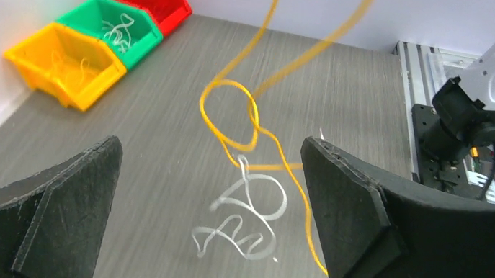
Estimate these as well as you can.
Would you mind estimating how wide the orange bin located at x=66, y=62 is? I'd estimate 13.5cm.
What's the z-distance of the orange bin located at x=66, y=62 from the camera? 65.7cm, roughly.
